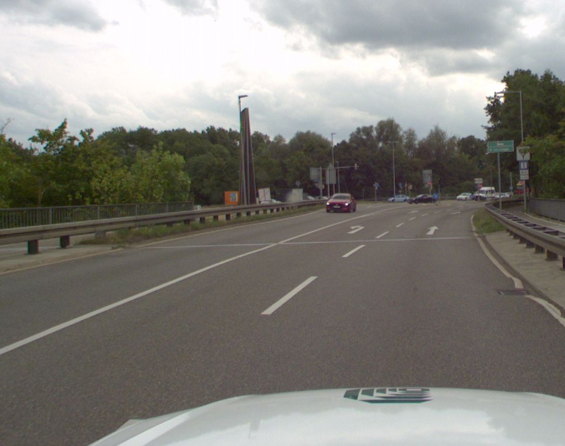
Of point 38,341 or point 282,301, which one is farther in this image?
point 282,301

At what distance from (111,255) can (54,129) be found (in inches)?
630

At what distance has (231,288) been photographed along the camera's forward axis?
28.3 feet

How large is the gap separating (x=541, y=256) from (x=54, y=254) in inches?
435

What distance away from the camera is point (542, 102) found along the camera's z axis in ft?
118

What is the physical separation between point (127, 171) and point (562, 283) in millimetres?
21906

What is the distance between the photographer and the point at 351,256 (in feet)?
40.5

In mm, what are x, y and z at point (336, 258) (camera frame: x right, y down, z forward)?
(1347, 806, 12095)

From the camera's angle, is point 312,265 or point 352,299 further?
point 312,265

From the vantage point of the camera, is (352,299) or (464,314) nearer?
(464,314)

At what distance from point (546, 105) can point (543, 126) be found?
1960mm

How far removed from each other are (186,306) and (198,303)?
26 centimetres

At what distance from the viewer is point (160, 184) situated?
1036 inches

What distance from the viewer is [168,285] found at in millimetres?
9122

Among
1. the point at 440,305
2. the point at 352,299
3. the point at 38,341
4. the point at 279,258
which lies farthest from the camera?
the point at 279,258

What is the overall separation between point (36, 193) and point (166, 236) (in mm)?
12416

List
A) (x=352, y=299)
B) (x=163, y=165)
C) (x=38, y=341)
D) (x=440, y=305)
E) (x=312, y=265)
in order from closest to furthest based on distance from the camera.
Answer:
(x=38, y=341) → (x=440, y=305) → (x=352, y=299) → (x=312, y=265) → (x=163, y=165)

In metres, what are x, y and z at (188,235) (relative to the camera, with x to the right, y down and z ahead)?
(-3.03, 0.39, 19.27)

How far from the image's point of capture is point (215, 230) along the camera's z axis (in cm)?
2126

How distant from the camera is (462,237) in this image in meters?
17.3

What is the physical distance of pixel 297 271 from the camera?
403 inches

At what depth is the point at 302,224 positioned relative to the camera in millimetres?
25361

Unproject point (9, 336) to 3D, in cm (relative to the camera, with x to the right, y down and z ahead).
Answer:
(-274, 114, 621)
